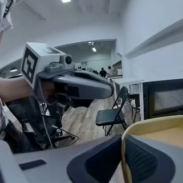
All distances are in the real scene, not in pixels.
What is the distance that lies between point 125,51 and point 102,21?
1484 millimetres

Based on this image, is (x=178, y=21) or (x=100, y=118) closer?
(x=178, y=21)

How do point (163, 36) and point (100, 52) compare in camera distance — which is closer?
point (163, 36)

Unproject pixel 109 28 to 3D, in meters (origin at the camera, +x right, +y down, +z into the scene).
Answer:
(0.510, -2.332, 2.737)

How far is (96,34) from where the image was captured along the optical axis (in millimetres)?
2879

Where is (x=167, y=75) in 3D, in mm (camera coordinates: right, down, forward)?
(1033, -242, 876)

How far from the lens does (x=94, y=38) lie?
2927 mm

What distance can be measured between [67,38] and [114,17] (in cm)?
188.6

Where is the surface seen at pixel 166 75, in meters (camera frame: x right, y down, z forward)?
(1.036, -0.244, 0.889)

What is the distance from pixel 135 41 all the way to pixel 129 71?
1400 millimetres

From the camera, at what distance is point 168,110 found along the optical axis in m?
0.35

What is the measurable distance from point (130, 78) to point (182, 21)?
1808mm

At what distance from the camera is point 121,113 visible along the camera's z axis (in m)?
1.17

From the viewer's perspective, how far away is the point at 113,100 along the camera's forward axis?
2957mm

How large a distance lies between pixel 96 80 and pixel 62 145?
1.58 metres

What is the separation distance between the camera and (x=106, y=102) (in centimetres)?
286.2

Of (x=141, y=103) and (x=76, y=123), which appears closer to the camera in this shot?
(x=141, y=103)

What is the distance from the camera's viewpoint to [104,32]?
9.225ft

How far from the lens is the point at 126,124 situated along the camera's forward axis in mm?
1502

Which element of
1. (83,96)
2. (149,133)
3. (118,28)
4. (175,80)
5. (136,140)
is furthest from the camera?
(118,28)

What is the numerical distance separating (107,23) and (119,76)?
2103 millimetres

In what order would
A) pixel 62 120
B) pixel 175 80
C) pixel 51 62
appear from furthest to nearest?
pixel 62 120
pixel 175 80
pixel 51 62

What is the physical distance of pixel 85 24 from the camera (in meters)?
2.85
